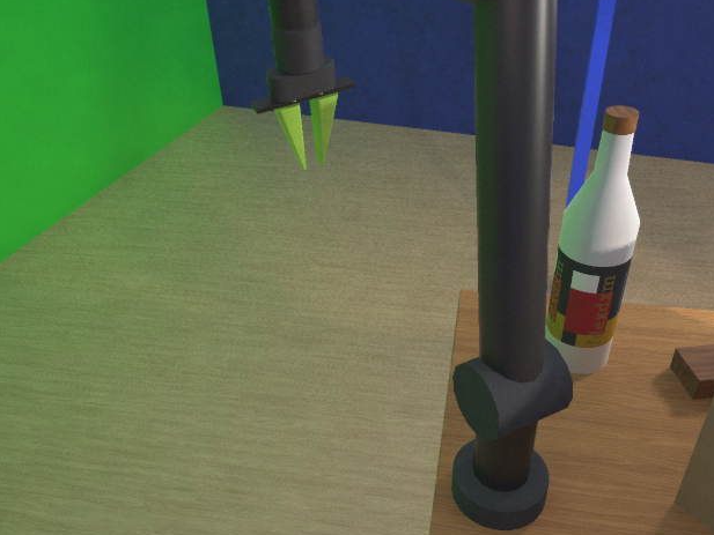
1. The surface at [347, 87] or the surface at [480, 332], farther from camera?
surface at [347, 87]
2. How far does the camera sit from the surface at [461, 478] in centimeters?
62.3
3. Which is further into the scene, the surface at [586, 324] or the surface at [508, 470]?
surface at [586, 324]
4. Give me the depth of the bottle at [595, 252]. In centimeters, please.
68.8
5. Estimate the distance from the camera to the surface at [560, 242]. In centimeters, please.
72.4
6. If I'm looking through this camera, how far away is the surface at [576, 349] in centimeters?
76.1
